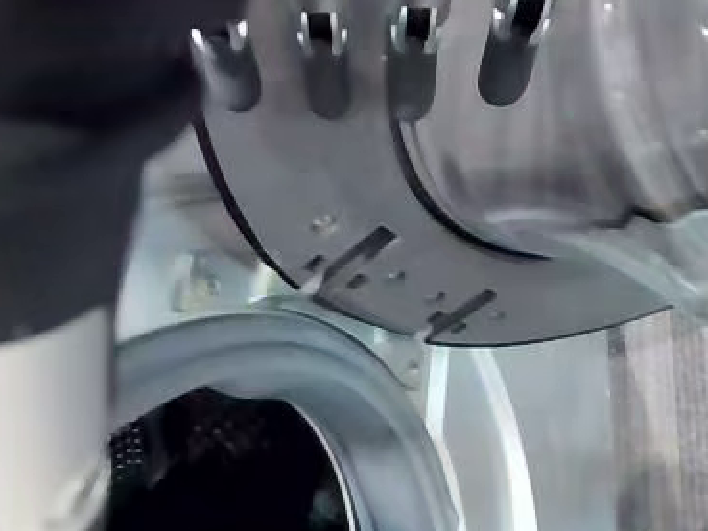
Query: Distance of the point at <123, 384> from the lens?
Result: 22.5 cm
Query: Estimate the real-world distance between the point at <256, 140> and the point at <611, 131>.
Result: 11.9 cm
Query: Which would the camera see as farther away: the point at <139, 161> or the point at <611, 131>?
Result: the point at <611, 131>
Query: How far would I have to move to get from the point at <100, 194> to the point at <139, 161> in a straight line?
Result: 0.5 cm
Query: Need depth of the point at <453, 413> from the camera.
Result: 40.0 cm
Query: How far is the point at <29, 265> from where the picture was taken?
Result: 6.6 cm
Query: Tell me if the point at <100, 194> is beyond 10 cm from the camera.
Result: no
